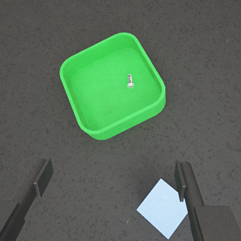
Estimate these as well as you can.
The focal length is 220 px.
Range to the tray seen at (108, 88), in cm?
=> 35.5
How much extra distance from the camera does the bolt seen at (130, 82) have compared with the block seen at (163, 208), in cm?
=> 10.0
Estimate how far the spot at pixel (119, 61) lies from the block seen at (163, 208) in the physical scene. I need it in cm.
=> 24.0
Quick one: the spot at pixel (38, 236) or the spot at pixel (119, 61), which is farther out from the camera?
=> spot at pixel (119, 61)
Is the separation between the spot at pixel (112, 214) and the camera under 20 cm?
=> no
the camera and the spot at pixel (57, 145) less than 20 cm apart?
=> no
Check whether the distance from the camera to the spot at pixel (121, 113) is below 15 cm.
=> no
